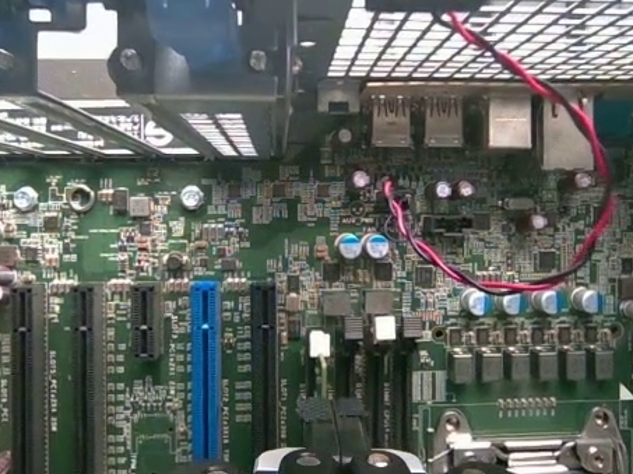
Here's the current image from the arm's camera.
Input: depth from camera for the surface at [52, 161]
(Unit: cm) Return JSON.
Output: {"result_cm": 19.2}
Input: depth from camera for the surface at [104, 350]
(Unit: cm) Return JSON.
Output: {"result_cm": 19.5}
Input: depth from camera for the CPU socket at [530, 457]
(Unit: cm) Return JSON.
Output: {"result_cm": 20.3}
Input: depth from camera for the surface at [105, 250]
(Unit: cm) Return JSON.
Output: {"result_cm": 19.5}
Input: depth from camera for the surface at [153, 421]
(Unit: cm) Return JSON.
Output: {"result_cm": 19.8}
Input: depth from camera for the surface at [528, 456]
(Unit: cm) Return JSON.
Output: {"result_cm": 20.3}
